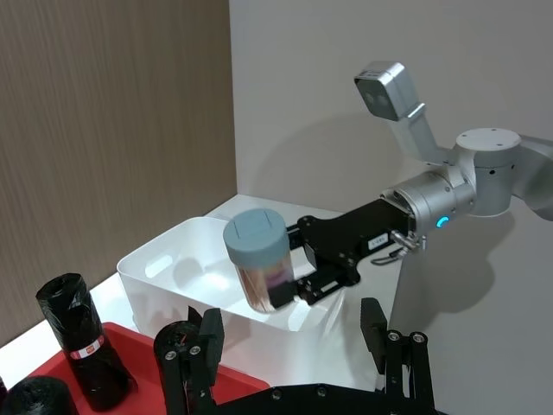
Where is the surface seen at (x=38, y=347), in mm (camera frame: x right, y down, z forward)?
(-343, 206, 482)

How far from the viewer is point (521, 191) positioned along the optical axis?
0.358 meters

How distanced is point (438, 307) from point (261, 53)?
76.9cm

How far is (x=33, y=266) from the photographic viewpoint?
0.500 meters

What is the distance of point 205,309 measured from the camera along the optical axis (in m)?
0.392

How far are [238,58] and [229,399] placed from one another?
745 millimetres

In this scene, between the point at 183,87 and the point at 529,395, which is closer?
the point at 183,87

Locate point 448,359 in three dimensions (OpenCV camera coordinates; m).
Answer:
(0.456, 0.417, 0.901)

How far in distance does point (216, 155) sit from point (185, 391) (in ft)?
2.547

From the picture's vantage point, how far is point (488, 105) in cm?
65.2

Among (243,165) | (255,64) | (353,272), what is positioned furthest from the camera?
(243,165)

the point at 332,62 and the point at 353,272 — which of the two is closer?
the point at 353,272

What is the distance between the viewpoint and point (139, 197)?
66.9cm

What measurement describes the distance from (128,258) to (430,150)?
41.0 centimetres

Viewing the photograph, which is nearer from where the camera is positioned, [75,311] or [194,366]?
[194,366]

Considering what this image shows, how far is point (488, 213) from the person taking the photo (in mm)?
356

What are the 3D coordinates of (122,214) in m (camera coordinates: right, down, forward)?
(-0.292, 0.022, 0.636)

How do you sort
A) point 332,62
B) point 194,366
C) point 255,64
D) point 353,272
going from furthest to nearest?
point 255,64 > point 332,62 > point 353,272 > point 194,366

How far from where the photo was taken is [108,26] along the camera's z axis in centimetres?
54.3

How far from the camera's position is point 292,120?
837 millimetres

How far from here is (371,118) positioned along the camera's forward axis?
0.752 metres

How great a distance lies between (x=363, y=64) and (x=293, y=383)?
620 millimetres

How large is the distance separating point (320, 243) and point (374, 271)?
40.8 centimetres
